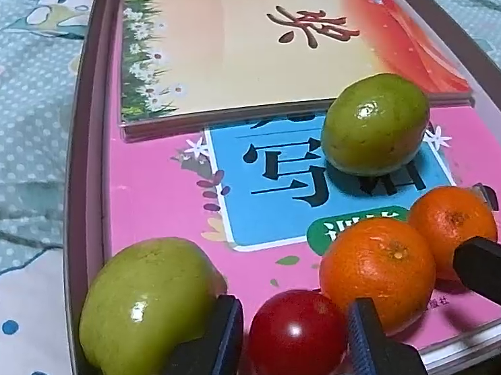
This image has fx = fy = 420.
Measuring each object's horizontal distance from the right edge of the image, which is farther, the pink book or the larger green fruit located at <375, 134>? the pink book
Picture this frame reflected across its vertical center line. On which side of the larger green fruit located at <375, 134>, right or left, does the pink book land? right
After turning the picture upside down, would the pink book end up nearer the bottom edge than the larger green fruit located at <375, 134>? no
